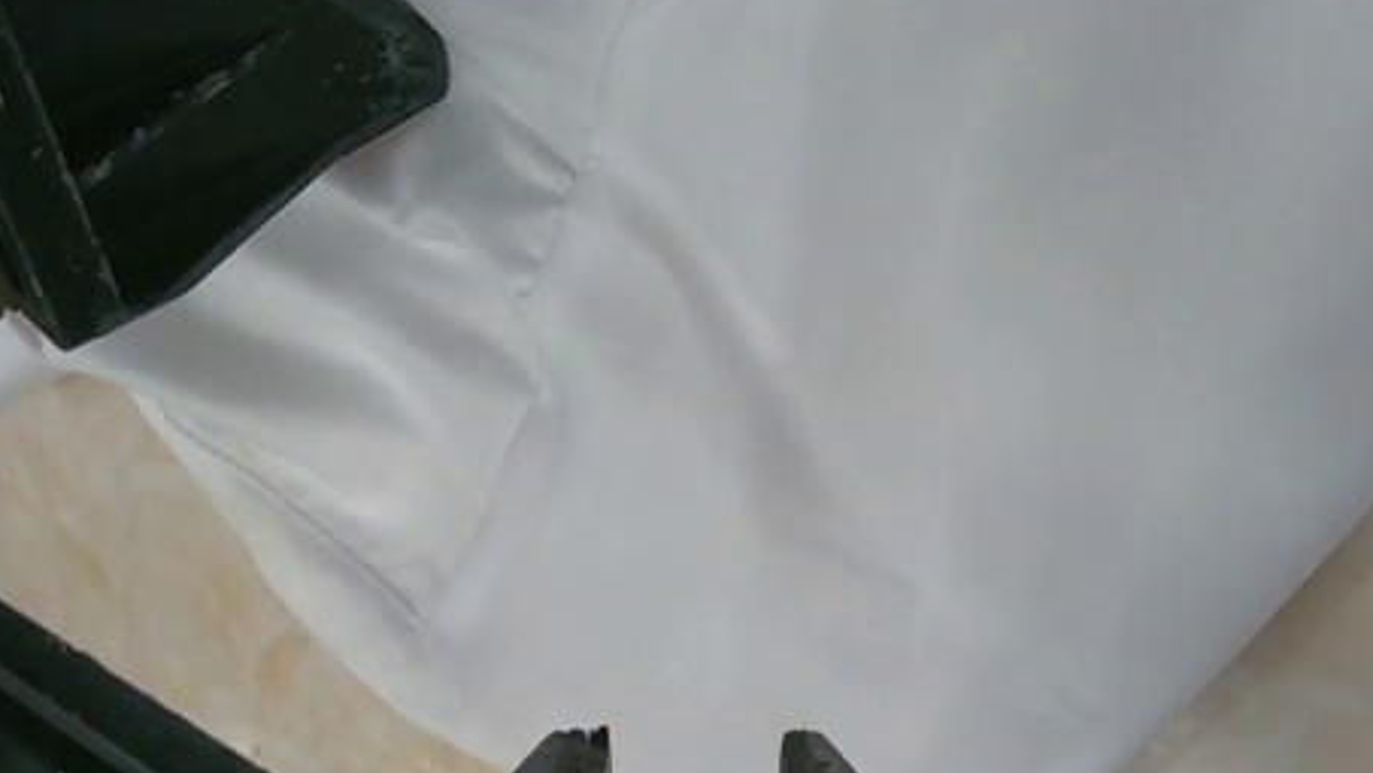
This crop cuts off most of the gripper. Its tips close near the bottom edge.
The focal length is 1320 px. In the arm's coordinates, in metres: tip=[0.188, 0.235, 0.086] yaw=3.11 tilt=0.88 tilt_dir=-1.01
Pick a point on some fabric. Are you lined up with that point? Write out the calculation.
Fabric: pixel (831, 374)
Going straight down, the gripper lands at: (957, 634)
Offset right in the image ≈ -0.022 m
Offset up in the image ≈ 0.041 m
Image right, in the arm's axes = (cos(yaw), sin(yaw)) = (cos(3.11), sin(3.11)) = (-1.000, 0.032)
Image up, in the arm's axes = (-sin(yaw), cos(yaw)) = (-0.032, -1.000)
Move = offset right × image right + offset up × image up = -0.022 × (-1.000, 0.032) + 0.041 × (-0.032, -1.000) = (0.021, -0.042) m
New position = tip + move = (0.188, 0.235) + (0.021, -0.042) = (0.209, 0.193) m
Length of the move = √(0.021² + (-0.042)²) = 0.047 m
Lined up (within 0.02 m)? 0.047 ≥ 0.02, so no
